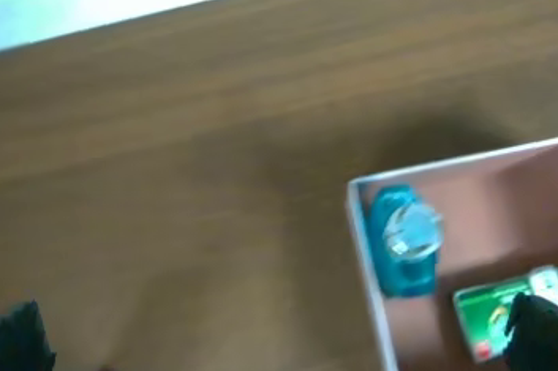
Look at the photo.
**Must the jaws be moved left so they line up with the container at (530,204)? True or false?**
False.

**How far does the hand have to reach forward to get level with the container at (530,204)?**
Roughly 32.5 centimeters ahead of the tips.

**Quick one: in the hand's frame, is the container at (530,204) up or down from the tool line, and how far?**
Move the gripper 18.2 centimeters down.

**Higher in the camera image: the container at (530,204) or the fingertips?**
The container at (530,204) is higher in the camera image.

